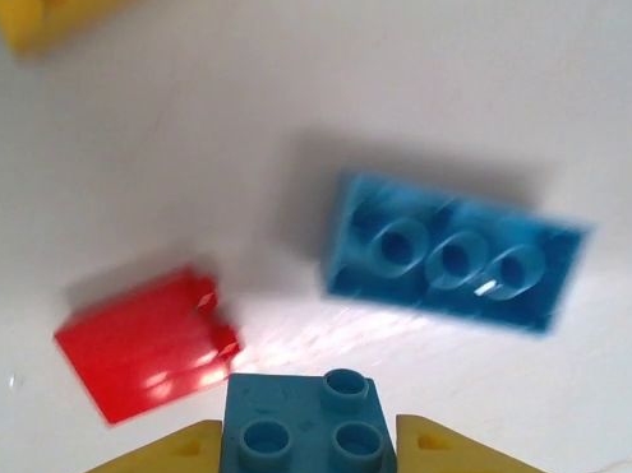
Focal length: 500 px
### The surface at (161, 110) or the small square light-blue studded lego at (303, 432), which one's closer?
the small square light-blue studded lego at (303, 432)

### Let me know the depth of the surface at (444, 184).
approximately 14.7 centimeters

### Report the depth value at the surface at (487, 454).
approximately 7.6 centimeters

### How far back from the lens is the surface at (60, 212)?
approximately 13.6 centimeters

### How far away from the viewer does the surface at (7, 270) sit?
approximately 13.8 centimeters

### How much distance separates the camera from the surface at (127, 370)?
approximately 13.3 centimeters

